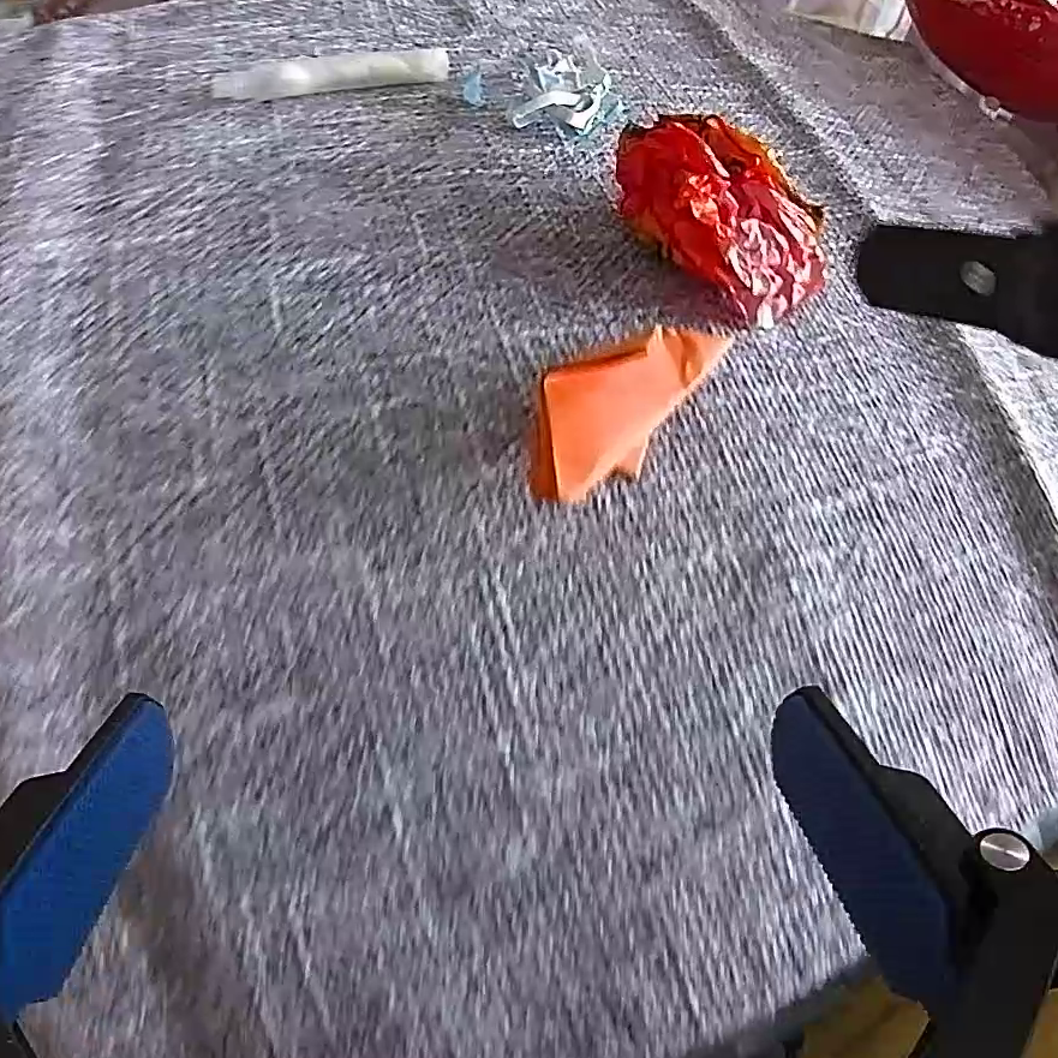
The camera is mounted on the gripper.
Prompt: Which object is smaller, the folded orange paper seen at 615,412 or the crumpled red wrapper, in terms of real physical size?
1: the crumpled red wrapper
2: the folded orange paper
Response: 2

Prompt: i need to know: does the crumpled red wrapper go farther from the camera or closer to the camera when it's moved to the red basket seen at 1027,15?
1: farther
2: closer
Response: 1

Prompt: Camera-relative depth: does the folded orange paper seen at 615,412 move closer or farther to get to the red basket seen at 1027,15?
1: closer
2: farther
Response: 2

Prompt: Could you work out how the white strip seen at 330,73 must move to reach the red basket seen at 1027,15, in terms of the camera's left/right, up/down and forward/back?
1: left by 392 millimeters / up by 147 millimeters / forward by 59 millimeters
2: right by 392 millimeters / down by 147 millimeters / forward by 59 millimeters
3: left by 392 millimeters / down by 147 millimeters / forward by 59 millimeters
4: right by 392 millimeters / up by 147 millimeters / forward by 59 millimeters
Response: 4

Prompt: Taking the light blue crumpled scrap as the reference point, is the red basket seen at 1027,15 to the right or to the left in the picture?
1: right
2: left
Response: 1

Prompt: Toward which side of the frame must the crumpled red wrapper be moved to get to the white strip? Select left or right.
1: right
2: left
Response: 2

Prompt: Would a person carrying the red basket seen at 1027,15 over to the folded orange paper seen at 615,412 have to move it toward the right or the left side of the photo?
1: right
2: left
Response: 2

